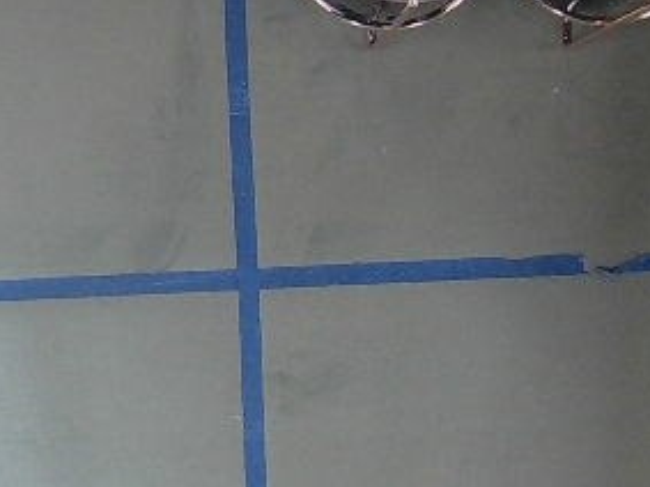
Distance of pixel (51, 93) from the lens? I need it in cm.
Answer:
48.4
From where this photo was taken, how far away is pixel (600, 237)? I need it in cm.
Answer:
50.7
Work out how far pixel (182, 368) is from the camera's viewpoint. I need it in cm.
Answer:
49.2
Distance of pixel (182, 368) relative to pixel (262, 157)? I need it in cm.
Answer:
10.5
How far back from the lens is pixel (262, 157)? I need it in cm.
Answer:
49.3
